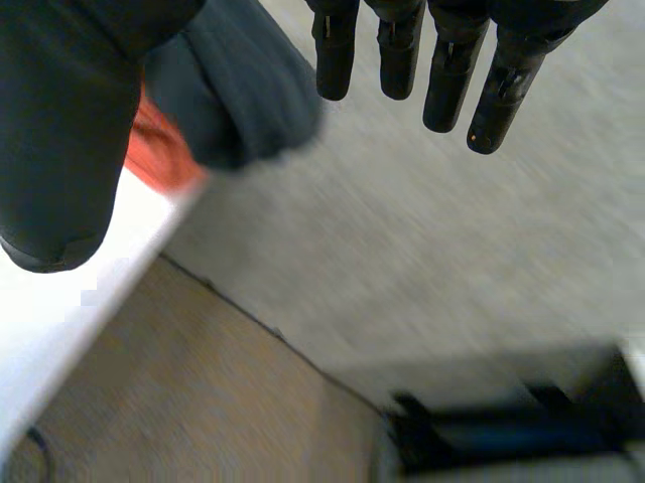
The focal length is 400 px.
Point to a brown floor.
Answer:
[202,403]

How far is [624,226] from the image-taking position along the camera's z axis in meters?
0.758

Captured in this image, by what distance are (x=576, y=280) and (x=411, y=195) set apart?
429 millimetres

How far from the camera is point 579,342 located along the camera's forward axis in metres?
1.009

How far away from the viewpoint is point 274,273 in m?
1.060

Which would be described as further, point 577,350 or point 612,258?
point 577,350

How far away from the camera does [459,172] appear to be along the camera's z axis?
0.746 meters

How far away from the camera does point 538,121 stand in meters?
0.657

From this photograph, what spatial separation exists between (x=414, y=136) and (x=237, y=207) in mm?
433

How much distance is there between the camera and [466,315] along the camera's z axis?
3.353 ft

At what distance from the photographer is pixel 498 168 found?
726 mm

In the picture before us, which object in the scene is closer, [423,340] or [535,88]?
[535,88]

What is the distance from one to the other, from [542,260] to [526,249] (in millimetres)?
49

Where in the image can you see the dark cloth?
[237,96]

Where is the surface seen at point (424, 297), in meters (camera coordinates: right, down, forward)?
(0.267, 0.150, 1.004)

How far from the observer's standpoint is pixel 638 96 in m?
0.604

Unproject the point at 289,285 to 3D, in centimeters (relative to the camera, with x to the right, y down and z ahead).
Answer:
(-8.0, 12.9, 108.5)

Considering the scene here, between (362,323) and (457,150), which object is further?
(362,323)

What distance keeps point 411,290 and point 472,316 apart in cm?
17.8
